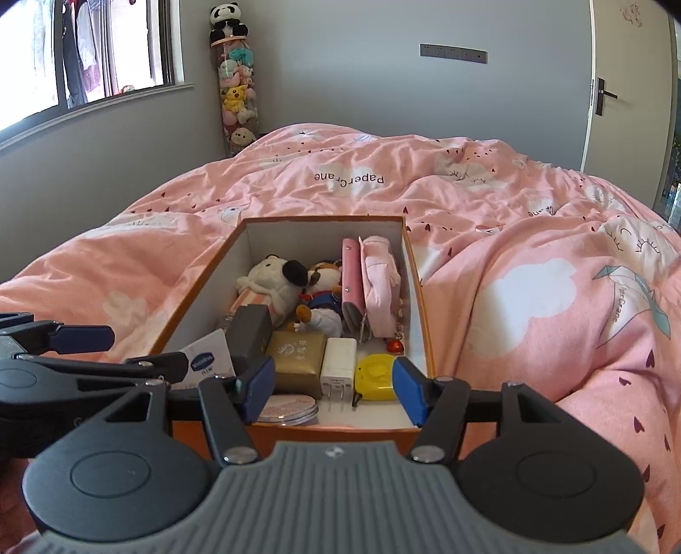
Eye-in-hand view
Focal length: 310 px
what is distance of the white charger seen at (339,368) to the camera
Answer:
30.6 centimeters
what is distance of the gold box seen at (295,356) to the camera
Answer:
30.8 centimeters
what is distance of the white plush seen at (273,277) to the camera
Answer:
37.7 centimeters
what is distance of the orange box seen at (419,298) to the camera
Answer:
27.5 centimeters
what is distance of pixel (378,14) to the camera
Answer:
147.2 centimeters
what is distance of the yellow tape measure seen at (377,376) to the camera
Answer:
30.9 centimeters
